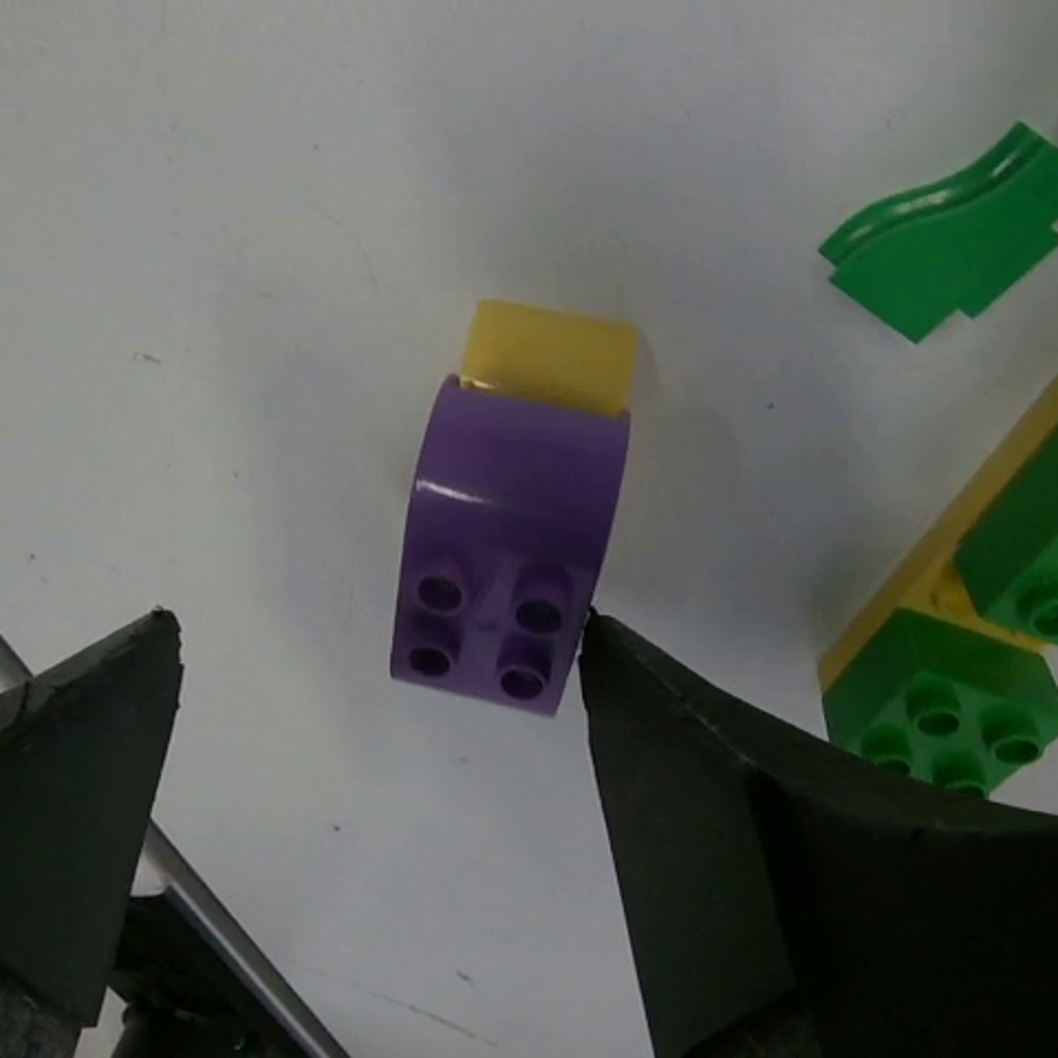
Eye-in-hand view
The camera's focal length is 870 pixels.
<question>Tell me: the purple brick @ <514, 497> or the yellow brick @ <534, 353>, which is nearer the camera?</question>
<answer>the purple brick</answer>
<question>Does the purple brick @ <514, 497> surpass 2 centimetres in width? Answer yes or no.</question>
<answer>yes</answer>
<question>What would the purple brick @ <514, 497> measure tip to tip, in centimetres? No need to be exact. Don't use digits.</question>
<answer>five centimetres</answer>
